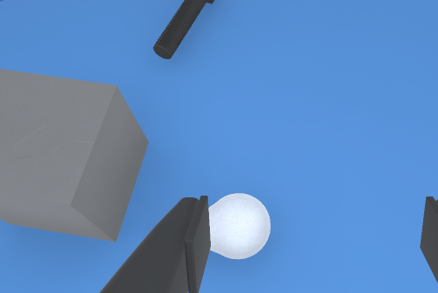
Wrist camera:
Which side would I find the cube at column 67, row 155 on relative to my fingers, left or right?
Left
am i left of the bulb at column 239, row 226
No
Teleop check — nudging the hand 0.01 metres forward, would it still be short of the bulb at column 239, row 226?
Yes
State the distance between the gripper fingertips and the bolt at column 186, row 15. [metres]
0.135 metres
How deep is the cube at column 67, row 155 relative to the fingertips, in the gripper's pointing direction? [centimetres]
2.0 centimetres
